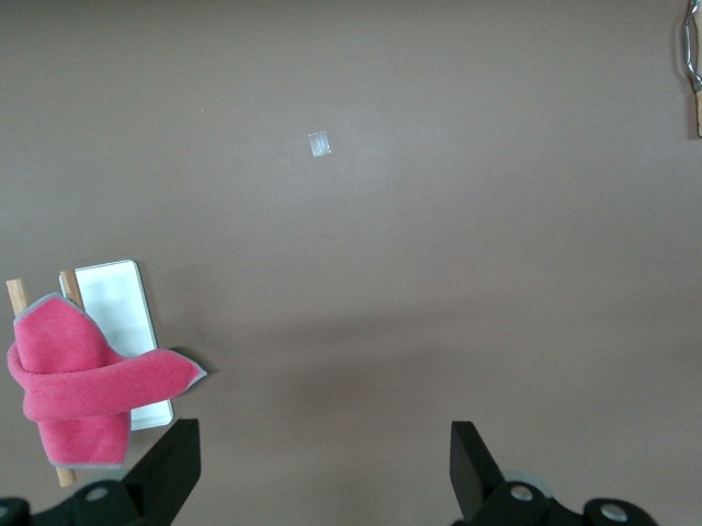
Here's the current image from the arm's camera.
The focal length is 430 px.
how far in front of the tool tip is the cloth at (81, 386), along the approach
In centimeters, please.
29.5 cm
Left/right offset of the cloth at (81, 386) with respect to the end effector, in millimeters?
293 mm to the left
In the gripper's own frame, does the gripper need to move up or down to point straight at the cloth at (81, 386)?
down
